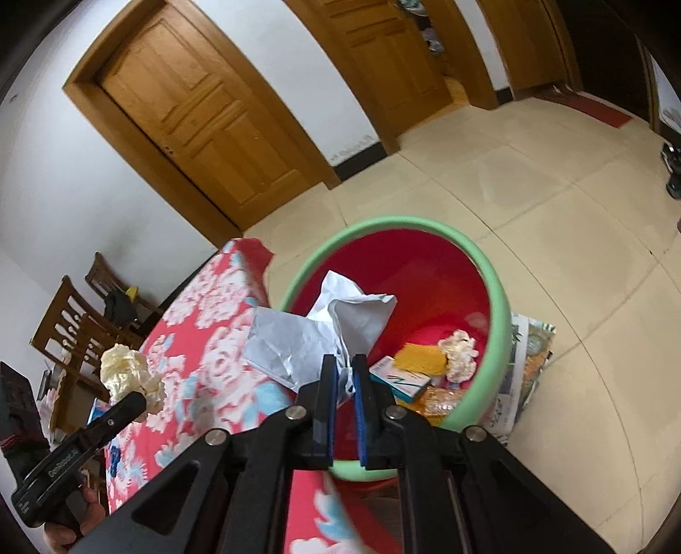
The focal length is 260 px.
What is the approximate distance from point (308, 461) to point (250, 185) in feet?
6.469

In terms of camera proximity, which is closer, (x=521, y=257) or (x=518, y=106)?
(x=521, y=257)

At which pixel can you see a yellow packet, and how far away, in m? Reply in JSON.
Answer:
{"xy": [422, 361], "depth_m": 0.383}

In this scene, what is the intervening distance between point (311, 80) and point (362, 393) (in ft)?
5.195

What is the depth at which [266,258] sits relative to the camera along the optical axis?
0.491 metres

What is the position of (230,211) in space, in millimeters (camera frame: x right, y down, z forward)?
(-867, -659, 1836)

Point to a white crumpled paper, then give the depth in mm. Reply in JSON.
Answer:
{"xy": [322, 332], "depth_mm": 143}

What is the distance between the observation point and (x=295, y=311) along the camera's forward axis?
1.014ft

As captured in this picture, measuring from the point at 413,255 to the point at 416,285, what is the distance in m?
0.059

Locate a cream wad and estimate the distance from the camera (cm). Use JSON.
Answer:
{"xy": [457, 353], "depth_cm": 35.9}

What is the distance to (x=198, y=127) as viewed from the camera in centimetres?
129.7

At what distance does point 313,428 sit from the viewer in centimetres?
7.4

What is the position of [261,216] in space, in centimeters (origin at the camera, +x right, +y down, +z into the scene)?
(-62.1, -61.9, 189.9)

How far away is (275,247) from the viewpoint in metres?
1.560

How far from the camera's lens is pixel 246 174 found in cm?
164.2

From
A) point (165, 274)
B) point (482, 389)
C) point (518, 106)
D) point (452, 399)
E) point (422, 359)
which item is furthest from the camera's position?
point (165, 274)

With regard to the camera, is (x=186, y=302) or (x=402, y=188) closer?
(x=186, y=302)

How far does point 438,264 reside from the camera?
26.5 centimetres

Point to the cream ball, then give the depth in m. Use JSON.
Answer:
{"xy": [127, 376], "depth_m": 0.151}

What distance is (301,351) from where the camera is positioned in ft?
0.465

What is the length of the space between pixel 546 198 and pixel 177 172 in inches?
85.73

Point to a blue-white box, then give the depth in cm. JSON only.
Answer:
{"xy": [397, 380], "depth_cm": 37.2}
